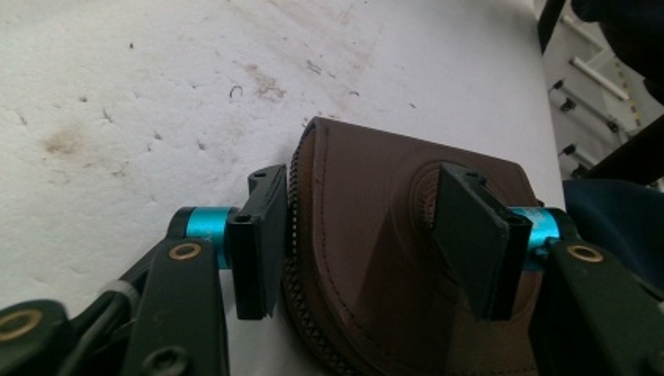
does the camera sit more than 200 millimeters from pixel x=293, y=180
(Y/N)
N
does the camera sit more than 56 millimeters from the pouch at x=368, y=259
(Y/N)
Y
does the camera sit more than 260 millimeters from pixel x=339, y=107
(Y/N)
N
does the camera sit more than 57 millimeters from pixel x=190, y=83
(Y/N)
Y
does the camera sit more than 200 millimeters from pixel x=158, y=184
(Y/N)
N
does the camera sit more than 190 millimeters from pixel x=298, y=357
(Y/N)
N
